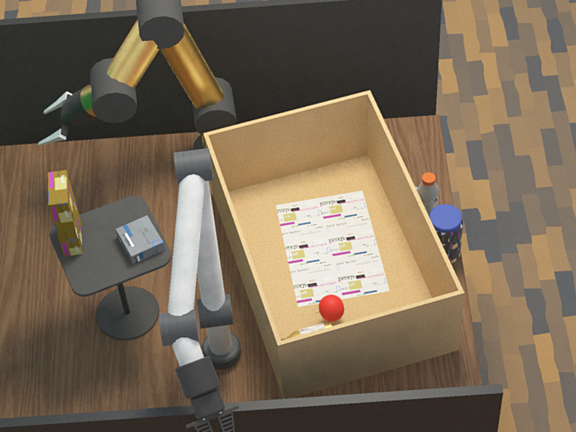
6 m — is the box at pixel [140, 239] closer than that to the camera? (Y/N)
Y
1 m — is the point at [202, 120] closer than that to the camera? (Y/N)
N
5 m — is the bottle at pixel [428, 191] closer than that to the camera? (Y/N)
Y
1 m — is the jar at pixel [448, 229] closer than that to the camera? (Y/N)
N
1.3 m — is the point at [405, 354] closer than that to the camera? (Y/N)
N
